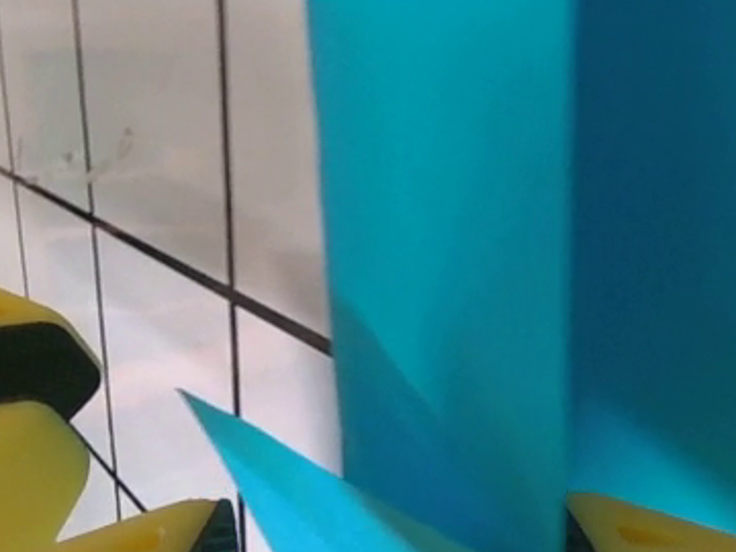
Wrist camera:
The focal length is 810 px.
- Point (54, 426) is how far from the camera?
[A] 11.7 cm [B] 21.6 cm [C] 6.3 cm [D] 3.4 cm
- [A] 11.7 cm
- Point (655, 540) is how far from the camera?
[A] 68.2 cm [B] 7.7 cm [C] 16.0 cm [D] 33.0 cm
- [B] 7.7 cm
- Point (732, 440) is how far from the camera?
[A] 9.8 cm [B] 3.1 cm [C] 1.8 cm [D] 5.5 cm
- [A] 9.8 cm
- Point (225, 82) is how far from the camera?
[A] 13.0 cm [B] 18.5 cm [C] 26.5 cm
- [B] 18.5 cm
- Point (197, 346) is how far from the camera?
[A] 11.1 cm [B] 22.5 cm
- [B] 22.5 cm
- Point (25, 317) is how far from the camera?
[A] 13.5 cm [B] 3.8 cm [C] 25.7 cm [D] 7.1 cm
- [A] 13.5 cm
